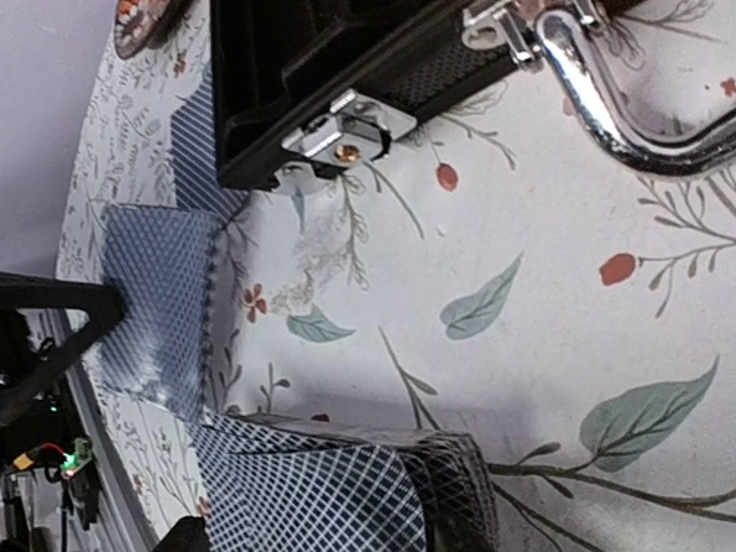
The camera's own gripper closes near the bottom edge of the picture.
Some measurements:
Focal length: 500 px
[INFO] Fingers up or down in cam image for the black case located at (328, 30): Up.
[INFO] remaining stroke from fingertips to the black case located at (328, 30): 1.9 inches.
